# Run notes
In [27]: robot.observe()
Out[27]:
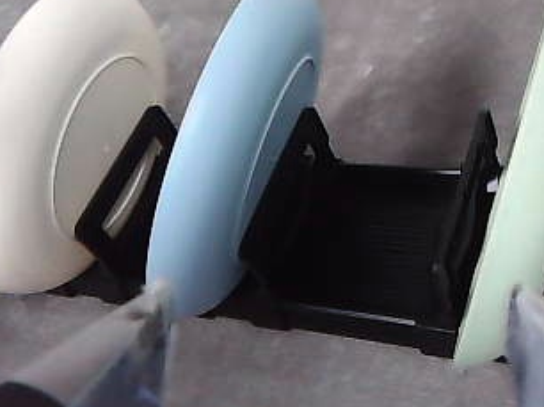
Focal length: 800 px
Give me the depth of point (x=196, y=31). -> 711 mm
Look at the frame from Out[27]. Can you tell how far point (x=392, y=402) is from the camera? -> 423 mm
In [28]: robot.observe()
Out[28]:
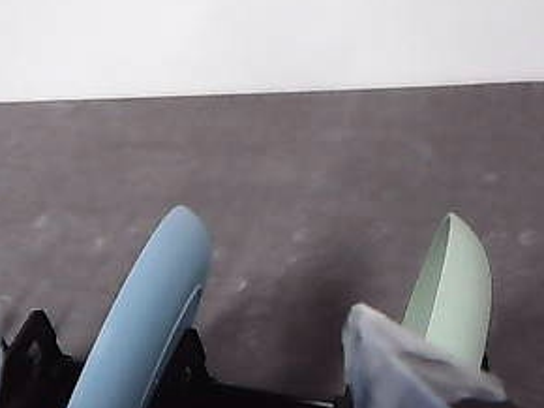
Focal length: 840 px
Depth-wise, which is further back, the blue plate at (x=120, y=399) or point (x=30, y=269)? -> Point (x=30, y=269)
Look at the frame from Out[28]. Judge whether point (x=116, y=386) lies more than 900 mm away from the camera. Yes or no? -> No
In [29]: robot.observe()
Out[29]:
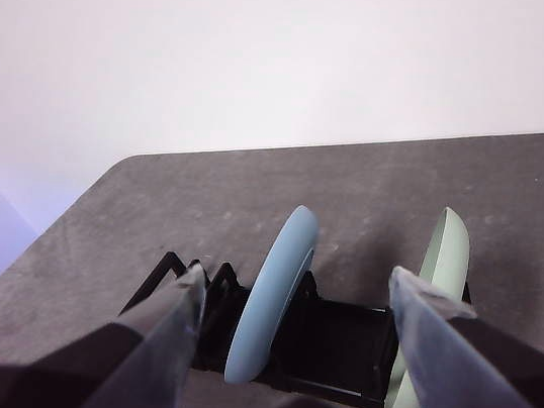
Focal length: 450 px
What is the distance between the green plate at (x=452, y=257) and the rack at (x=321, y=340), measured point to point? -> 244 mm
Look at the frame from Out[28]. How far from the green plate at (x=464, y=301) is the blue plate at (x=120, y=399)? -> 163 mm
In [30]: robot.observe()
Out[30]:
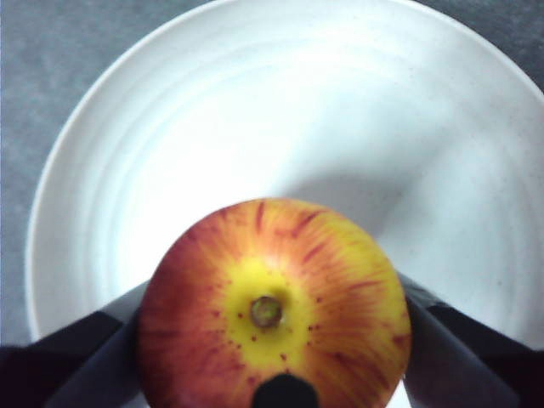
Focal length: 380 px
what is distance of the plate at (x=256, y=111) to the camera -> 152 mm
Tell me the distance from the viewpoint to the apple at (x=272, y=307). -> 84 mm
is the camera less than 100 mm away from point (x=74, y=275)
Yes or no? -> No
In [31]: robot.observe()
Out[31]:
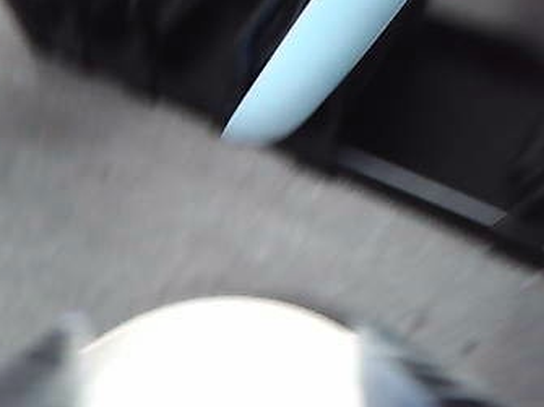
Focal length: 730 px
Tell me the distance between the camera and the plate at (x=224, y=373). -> 339 mm
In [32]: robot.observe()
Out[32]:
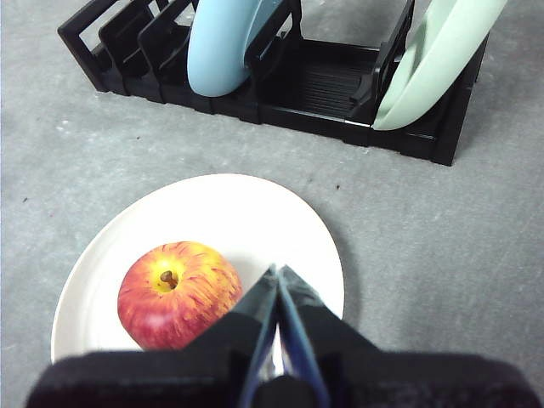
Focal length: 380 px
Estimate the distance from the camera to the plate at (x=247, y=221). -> 305 mm
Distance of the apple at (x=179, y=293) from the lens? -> 215 mm
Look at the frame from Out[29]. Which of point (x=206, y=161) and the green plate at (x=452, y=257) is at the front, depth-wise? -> The green plate at (x=452, y=257)
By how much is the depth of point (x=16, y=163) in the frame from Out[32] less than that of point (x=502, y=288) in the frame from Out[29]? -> 105 mm
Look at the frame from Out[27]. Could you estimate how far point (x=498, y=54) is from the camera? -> 546 mm
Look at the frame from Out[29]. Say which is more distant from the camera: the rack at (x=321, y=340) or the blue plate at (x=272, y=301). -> The rack
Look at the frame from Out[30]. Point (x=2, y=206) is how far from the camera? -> 181 mm
